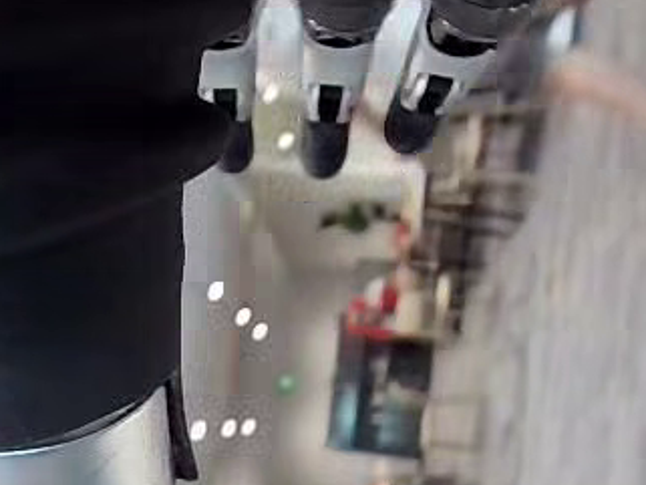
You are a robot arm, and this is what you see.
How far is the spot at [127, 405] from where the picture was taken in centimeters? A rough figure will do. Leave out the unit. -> 7
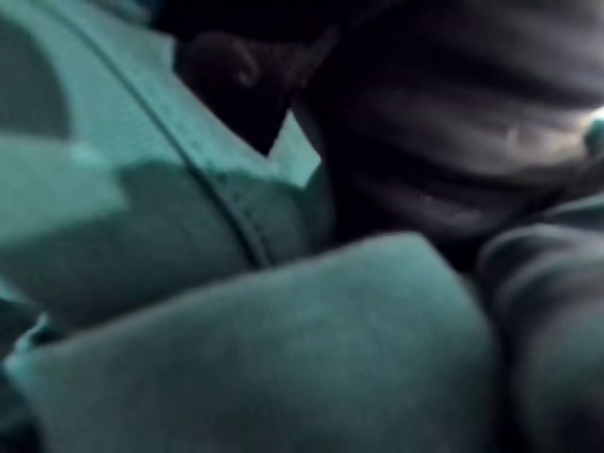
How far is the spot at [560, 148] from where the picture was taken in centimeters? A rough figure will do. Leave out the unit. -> 7
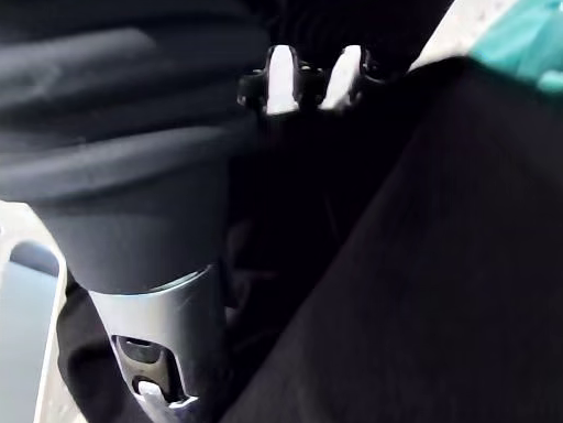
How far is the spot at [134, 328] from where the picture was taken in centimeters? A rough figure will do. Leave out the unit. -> 6
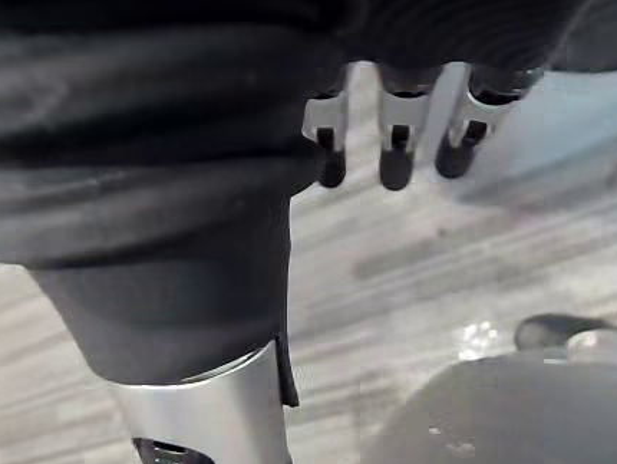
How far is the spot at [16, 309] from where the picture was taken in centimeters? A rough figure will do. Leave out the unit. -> 93
